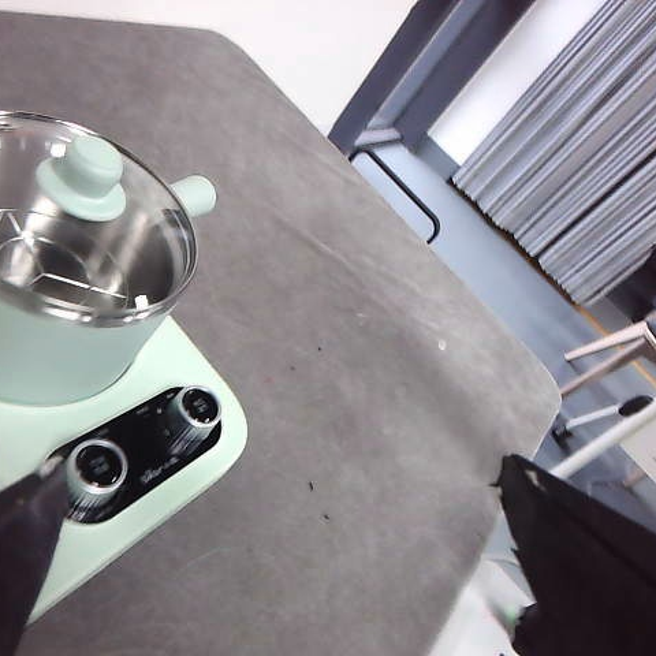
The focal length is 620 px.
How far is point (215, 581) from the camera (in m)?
0.426
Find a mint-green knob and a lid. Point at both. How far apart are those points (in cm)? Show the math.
Mint-green knob: pixel (81, 181), depth ≈ 33.0 cm
Lid: pixel (43, 208), depth ≈ 34.8 cm
Gap in the image plane ≈ 2.9 cm
Depth gap = 34.8 - 33.0 = 1.8 cm
Distance = sqrt(gap in the image plane^2 + depth gap^2) = sqrt(2.9^2 + 1.8^2) = 3.4 cm
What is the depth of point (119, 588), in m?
0.389
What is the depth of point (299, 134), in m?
0.937
